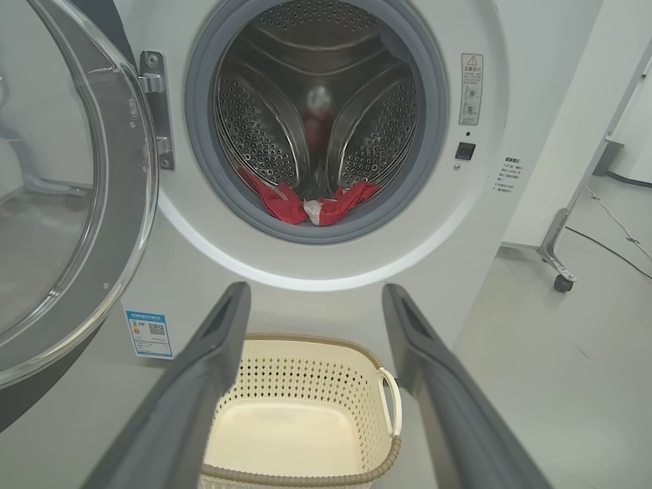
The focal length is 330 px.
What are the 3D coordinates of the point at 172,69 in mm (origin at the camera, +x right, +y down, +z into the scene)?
(-181, -207, 395)

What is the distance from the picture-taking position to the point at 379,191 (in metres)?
0.512

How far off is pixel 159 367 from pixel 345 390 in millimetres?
358

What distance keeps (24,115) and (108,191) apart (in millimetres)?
90

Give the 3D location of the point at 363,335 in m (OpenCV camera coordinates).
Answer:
(0.066, 0.161, 0.578)

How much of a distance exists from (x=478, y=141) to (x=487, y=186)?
0.060 meters

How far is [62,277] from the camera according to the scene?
0.953ft

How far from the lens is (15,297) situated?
0.254m

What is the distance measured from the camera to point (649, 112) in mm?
2613

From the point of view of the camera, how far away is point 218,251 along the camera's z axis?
508 mm

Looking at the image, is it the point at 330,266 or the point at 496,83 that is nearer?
the point at 496,83

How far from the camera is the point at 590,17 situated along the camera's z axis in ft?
1.159

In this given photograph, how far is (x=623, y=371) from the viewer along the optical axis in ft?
2.637

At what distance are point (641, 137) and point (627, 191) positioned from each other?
1.551 feet

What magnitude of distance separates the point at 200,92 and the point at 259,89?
1.206ft

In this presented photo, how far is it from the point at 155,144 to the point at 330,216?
281 mm

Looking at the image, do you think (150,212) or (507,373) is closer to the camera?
(150,212)

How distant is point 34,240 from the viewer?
0.878 ft

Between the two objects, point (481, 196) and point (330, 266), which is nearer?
point (481, 196)

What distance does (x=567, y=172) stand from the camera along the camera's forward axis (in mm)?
1064

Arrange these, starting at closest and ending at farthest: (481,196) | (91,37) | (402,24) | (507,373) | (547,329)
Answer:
(91,37) → (402,24) → (481,196) → (507,373) → (547,329)

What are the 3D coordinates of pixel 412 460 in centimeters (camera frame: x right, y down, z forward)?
(14.5, 36.1, 53.3)

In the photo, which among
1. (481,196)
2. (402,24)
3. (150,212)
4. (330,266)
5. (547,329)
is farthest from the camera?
(547,329)
